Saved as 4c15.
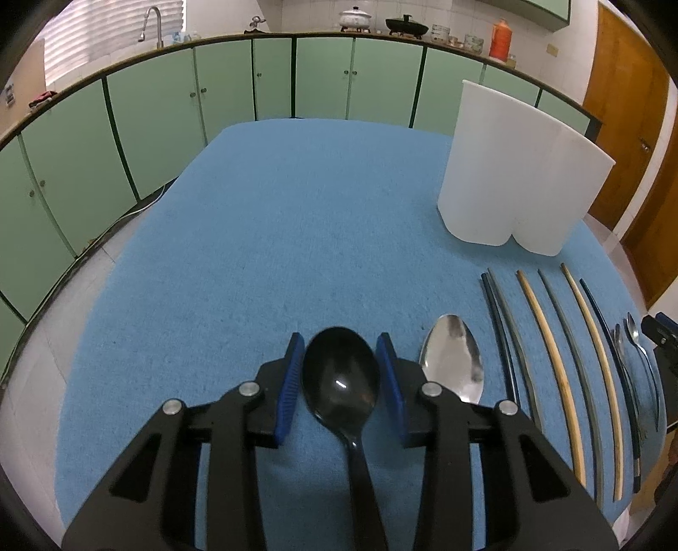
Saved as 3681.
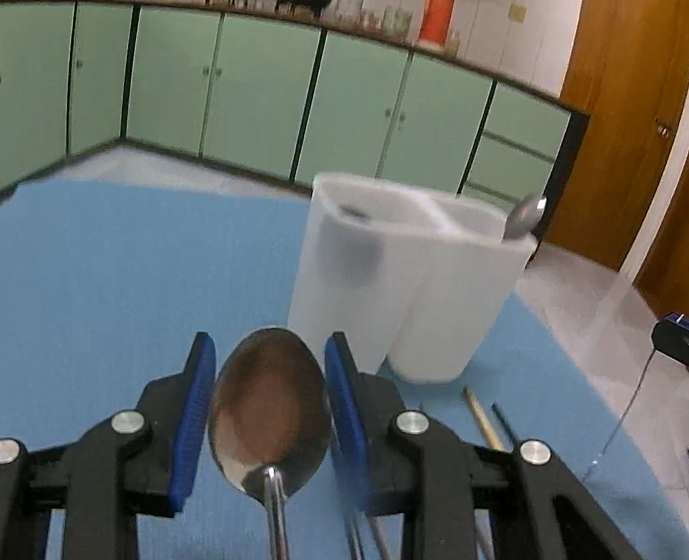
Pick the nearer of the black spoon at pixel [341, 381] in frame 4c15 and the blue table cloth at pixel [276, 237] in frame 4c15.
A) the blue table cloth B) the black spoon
B
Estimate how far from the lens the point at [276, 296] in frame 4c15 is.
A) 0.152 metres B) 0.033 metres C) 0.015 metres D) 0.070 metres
A
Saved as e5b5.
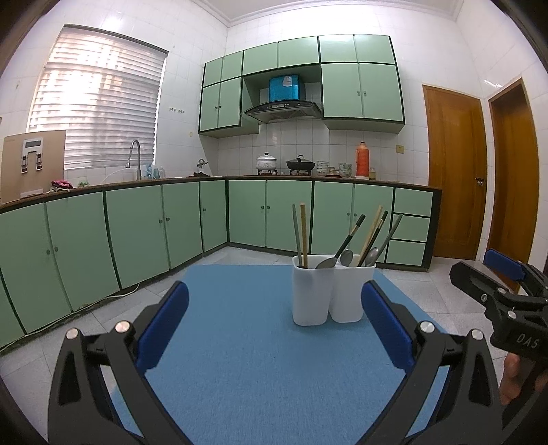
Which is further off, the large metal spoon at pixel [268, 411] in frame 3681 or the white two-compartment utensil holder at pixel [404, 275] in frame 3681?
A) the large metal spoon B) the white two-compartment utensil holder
B
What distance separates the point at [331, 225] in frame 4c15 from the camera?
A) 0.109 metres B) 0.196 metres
B
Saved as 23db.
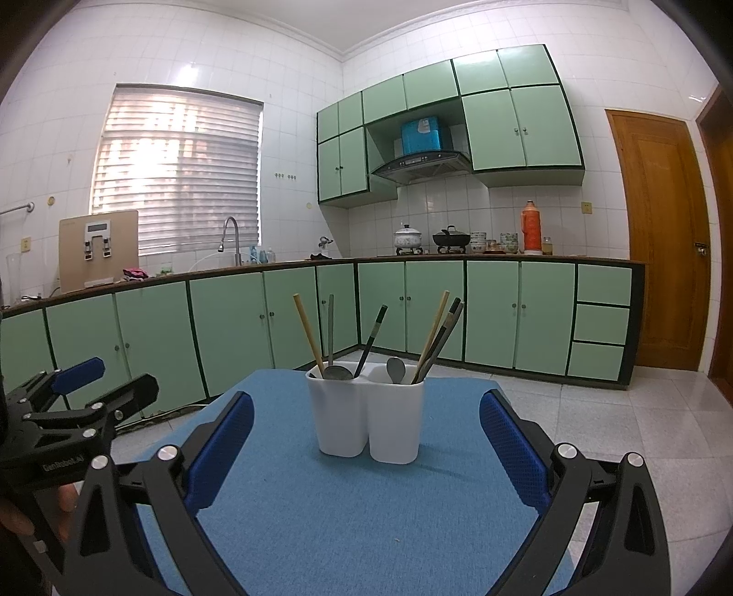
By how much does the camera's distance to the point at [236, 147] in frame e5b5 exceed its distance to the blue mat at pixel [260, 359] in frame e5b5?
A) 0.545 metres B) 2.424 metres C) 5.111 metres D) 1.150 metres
B
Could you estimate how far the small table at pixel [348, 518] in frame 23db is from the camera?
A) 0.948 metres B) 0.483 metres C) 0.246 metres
C
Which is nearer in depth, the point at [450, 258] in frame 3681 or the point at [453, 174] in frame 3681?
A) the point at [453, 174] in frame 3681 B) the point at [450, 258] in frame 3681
B
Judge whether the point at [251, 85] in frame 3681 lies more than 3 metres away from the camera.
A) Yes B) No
B
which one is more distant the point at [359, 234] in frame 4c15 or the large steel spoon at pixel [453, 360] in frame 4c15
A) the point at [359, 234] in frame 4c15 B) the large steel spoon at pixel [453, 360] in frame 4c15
A
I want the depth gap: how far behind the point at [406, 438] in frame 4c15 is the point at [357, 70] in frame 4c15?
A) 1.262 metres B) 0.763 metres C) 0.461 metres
A
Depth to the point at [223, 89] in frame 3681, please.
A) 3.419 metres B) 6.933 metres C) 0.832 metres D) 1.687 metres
D
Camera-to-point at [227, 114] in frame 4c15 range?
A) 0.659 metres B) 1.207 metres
B
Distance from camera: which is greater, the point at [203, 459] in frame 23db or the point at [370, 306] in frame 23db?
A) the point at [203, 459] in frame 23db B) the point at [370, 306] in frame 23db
B
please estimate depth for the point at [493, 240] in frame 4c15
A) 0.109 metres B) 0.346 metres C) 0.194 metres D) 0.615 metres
C
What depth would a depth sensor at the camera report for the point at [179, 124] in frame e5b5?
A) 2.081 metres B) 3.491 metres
A
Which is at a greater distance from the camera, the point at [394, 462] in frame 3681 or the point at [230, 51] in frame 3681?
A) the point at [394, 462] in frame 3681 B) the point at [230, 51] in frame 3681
B
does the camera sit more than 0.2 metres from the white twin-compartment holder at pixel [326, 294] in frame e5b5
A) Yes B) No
A
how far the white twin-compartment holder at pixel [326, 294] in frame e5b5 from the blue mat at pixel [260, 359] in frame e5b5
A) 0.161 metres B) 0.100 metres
A
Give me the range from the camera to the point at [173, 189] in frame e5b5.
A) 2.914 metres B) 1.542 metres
B
